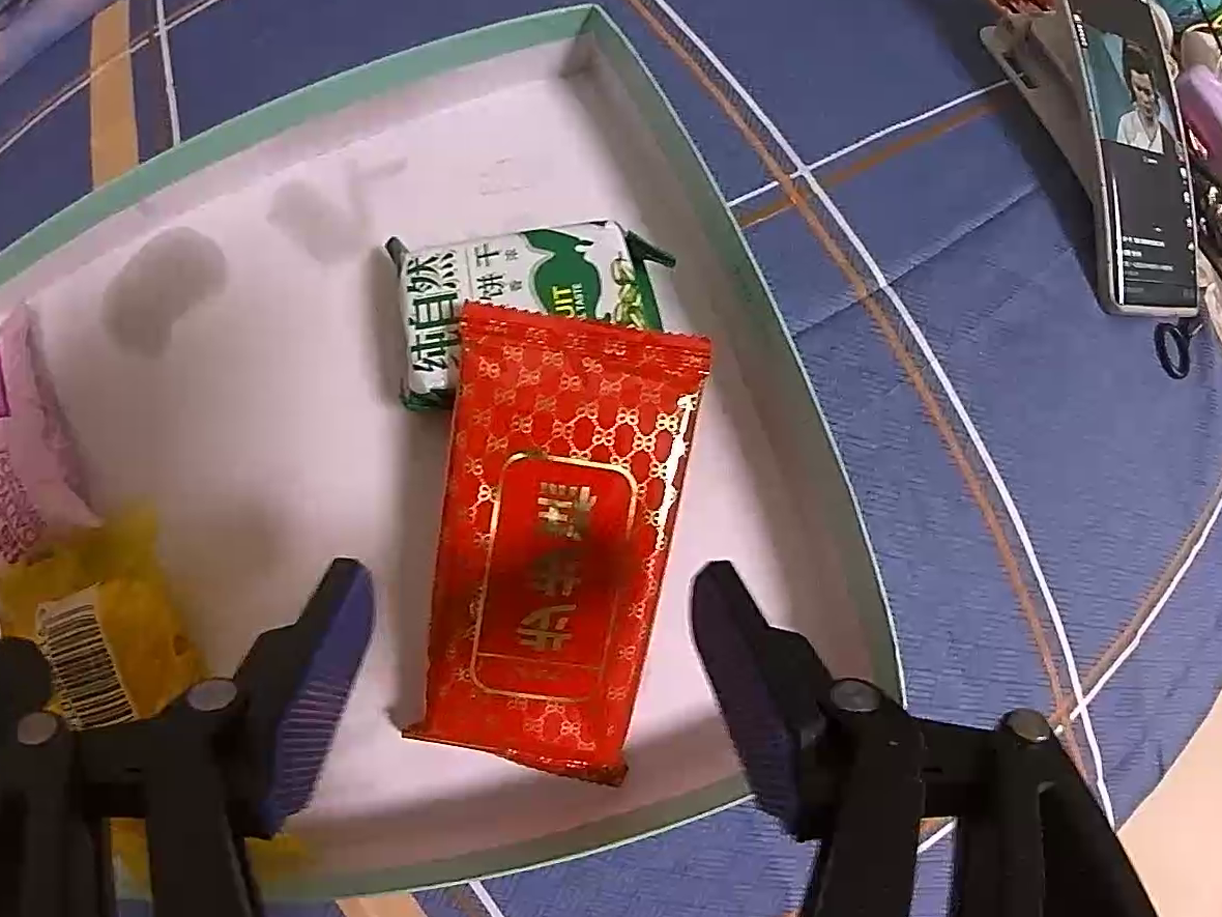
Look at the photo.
The red pack at column 575, row 417 less wide than 0.03 metres? Answer yes or no.
no

